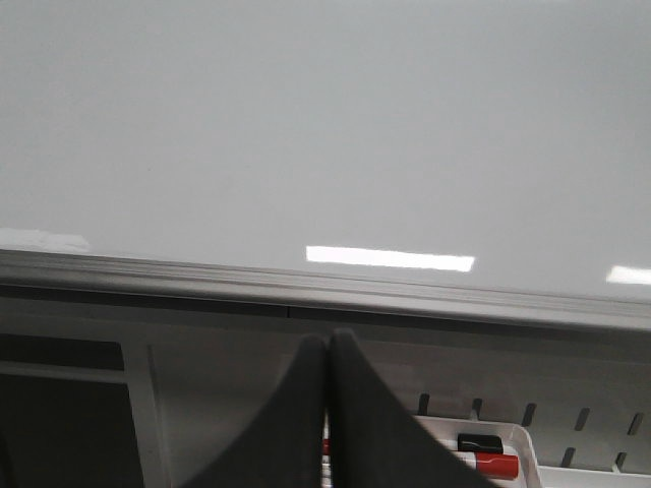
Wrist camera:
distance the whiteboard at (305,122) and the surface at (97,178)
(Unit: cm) about 13.6 centimeters
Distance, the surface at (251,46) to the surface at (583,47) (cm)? about 20.9 centimeters
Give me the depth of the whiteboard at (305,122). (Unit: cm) about 31.5 centimeters
